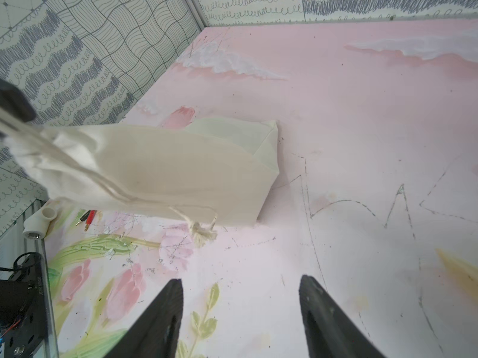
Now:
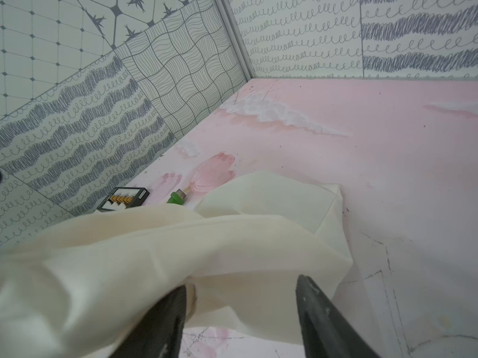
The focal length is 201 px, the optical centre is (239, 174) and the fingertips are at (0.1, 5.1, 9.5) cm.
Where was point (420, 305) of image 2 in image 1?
[320, 190]
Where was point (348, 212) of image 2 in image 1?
[283, 140]
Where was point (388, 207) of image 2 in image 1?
[310, 131]
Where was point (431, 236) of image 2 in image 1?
[334, 146]
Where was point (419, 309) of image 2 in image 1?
[320, 192]
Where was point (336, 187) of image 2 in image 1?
[273, 122]
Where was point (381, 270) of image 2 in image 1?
[300, 175]
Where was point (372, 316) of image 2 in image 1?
[292, 203]
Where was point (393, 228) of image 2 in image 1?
[311, 146]
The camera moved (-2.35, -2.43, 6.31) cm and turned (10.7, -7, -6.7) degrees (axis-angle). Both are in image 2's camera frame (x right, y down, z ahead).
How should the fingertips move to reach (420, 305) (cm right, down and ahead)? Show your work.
Same point in image 1: (320, 190)
Lens distortion: small
Without the rotation = (320, 190) rotated by (-10.7, 7, 6.7) degrees = (349, 243)
Disparity in x = 349 − 420 = -71 px
Pixels from centre = 349 − 239 = 110 px
Depth = (focal length × move right − pixels from centre × move ahead) / disparity = (201 × (-2.35) − 110 × 6.31) / (-71) = (-472.35 − 694.1) / (-71) = -1166.45 / (-71) = 16.4 cm
Right of the camera ≈ 14.8 cm
Down from the camera ≈ 10.0 cm
Offset = (right, down, depth) − fingertips = (14.8, 10.0, 16.4) − (0.1, 5.1, 9.5) = (14.7, 4.9, 6.9) cm
Between the fingers? no
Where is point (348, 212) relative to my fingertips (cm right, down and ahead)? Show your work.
Same point in image 1: (283, 140)
Lens distortion: small
Without the rotation = (283, 140) rotated by (-10.7, 7, 6.7) degrees = (310, 184)
Disparity in x = 310 − 348 = -38 px
Pixels from centre = 310 − 239 = 71 px
Depth = (focal length × move right − pixels from centre × move ahead) / disparity = (201 × (-2.35) − 71 × 6.31) / (-38) = (-472.35 − 448.01) / (-38) = -920.36 / (-38) = 24.2 cm
Right of the camera ≈ 13.1 cm
Down from the camera ≈ 4.2 cm
Offset = (right, down, depth) − fingertips = (13.1, 4.2, 24.2) − (0.1, 5.1, 9.5) = (13.0, -0.9, 14.7) cm
Between the fingers? no
